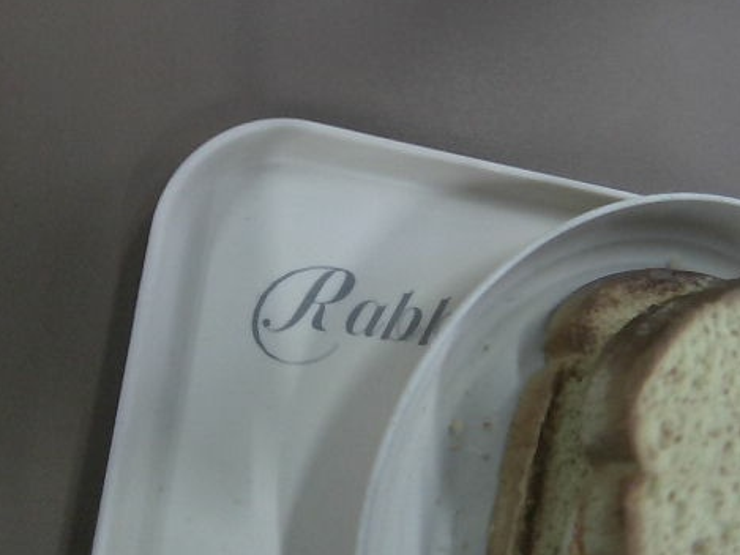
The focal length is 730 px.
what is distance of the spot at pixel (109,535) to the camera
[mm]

181 millimeters.

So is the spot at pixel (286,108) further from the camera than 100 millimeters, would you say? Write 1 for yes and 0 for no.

1

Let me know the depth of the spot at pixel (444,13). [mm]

225 millimeters.

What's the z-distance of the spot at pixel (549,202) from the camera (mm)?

228 millimeters.

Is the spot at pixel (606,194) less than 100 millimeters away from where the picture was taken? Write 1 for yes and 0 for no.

0

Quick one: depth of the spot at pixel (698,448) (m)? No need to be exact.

0.17 meters.

